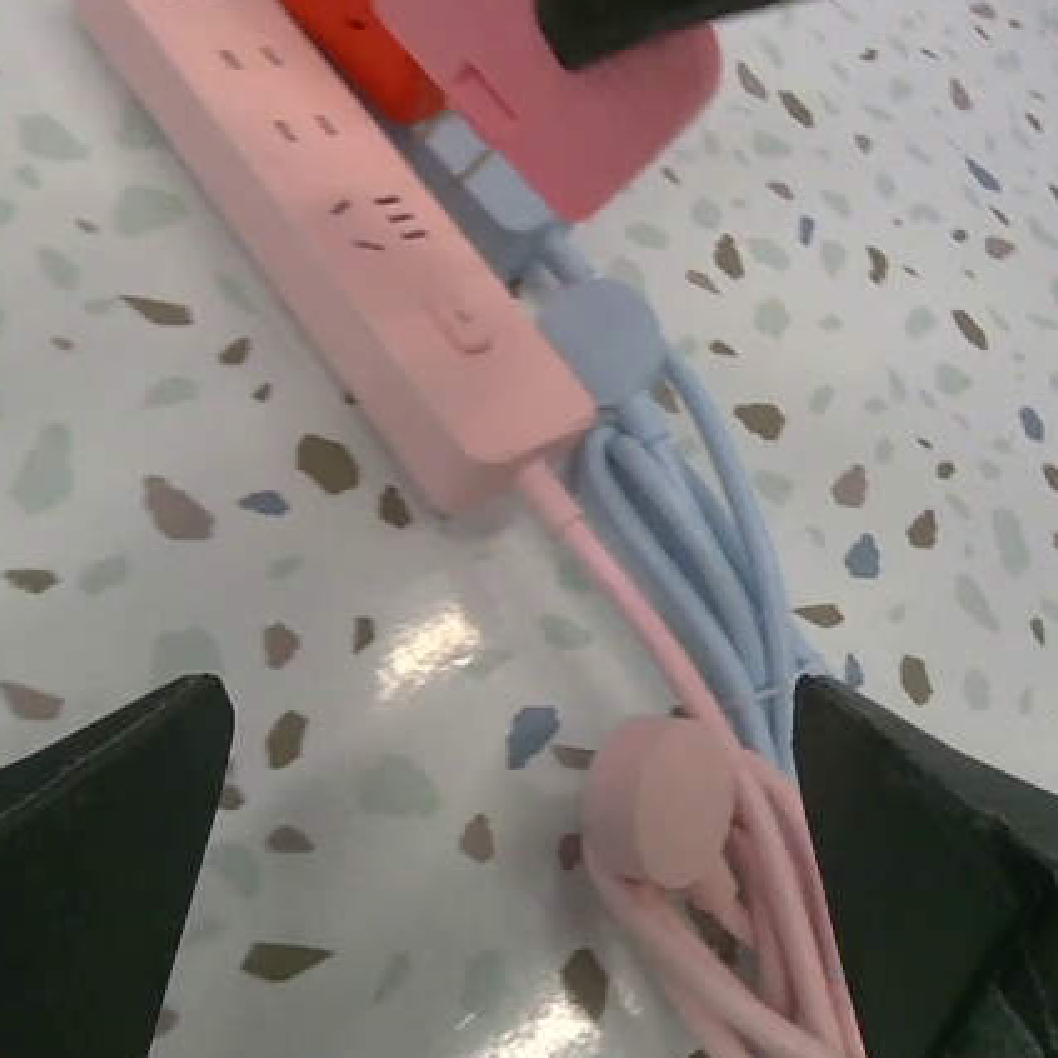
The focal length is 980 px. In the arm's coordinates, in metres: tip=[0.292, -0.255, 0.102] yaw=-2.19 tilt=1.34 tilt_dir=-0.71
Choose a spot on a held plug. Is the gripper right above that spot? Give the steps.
Held plug: pixel (559, 93)
Going straight down, the gripper lands at: (379, 820)
Error right in the image ≈ 0.002 m
Error up in the image ≈ 0.117 m
Image right, in the arm's axes = (cos(yaw), sin(yaw)) = (cos(-2.19), sin(-2.19)) = (-0.580, -0.814)
Image up, in the arm's axes = (-sin(yaw), cos(yaw)) = (0.814, -0.580)
Move = error right × image right + error up × image up = 0.002 × (-0.580, -0.814) + 0.117 × (0.814, -0.580) = (0.094, -0.069) m
Goal = tip + move = (0.292, -0.255) + (0.094, -0.069) = (0.386, -0.324) m
Distance to move = √(0.094² + (-0.069)²) = 0.117 m
Lined up (within 0.02 m)? 0.117 ≥ 0.02, so no
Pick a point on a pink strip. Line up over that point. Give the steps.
Pink strip: pixel (346, 206)
Going straight down, the gripper lands at: (379, 820)
Error right in the image ≈ -0.029 m
Error up in the image ≈ 0.143 m
Image right, in the arm's axes = (cos(yaw), sin(yaw)) = (cos(-2.19), sin(-2.19)) = (-0.580, -0.814)
Image up, in the arm's axes = (-sin(yaw), cos(yaw)) = (0.814, -0.580)
Move = error right × image right + error up × image up = -0.029 × (-0.580, -0.814) + 0.143 × (0.814, -0.580) = (0.133, -0.059) m
Goal = tip + move = (0.292, -0.255) + (0.133, -0.059) = (0.425, -0.314) m
Distance to move = √(0.133² + (-0.059)²) = 0.145 m
Lined up before moving (within 0.02 m)? 0.145 ≥ 0.02, so no
